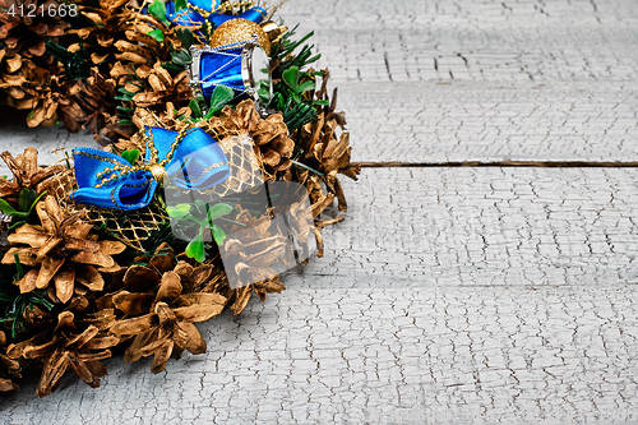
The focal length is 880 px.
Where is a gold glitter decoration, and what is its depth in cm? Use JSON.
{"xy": [240, 33], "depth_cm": 40.7}
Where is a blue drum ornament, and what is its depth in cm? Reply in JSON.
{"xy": [231, 69], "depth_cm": 38.6}
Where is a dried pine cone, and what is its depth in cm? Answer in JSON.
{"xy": [163, 310], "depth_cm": 32.5}
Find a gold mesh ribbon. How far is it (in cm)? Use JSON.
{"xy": [155, 215], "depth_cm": 34.4}
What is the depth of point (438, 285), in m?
0.378
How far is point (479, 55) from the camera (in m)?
0.540
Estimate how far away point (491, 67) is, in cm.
52.9
